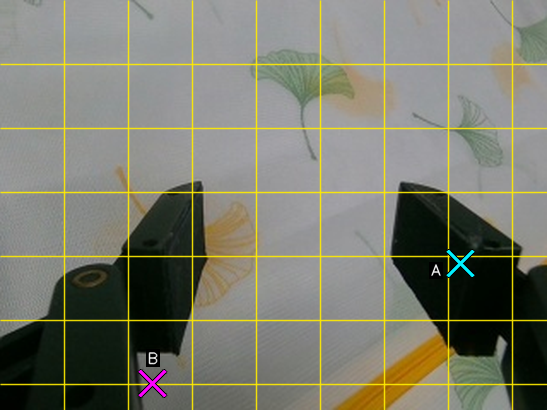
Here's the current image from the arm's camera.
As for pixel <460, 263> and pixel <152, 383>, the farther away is pixel <152, 383>.
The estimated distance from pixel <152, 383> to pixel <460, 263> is 9.8 cm.
